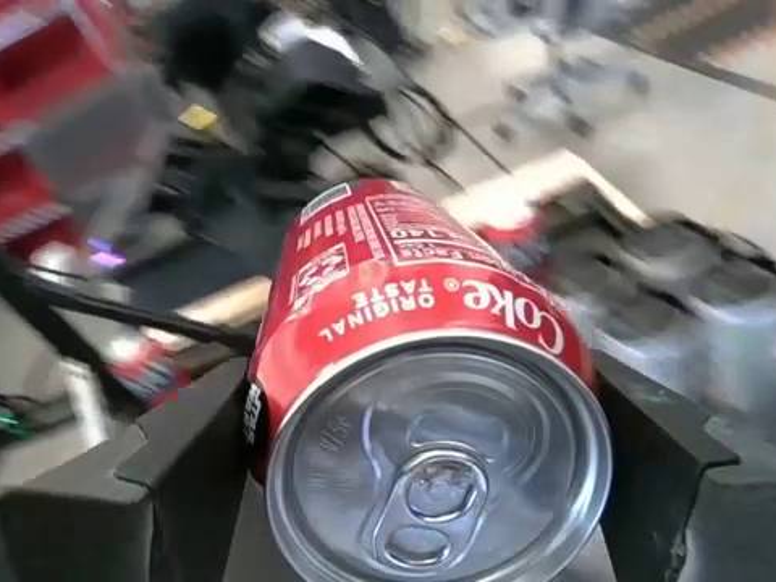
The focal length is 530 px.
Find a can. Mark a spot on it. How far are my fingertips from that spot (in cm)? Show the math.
Where the fingertips would meet: at (392, 386), depth ≈ 10.9 cm
Can: at (424, 419), depth ≈ 7.8 cm
Forward = object depth - fingertip depth = 7.8 - 10.9 = -3.1 cm
Right of the fingertips ≈ 0.2 cm
Down from the fingertips ≈ 0.0 cm
Total distance = sqrt(forward^2 + right^2 + down^2) = sqrt((-3.1)^2 + 0.2^2 + 0.0^2) = 3.1 cm
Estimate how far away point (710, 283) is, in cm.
35.2
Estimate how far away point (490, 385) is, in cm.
7.7
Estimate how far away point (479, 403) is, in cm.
7.8
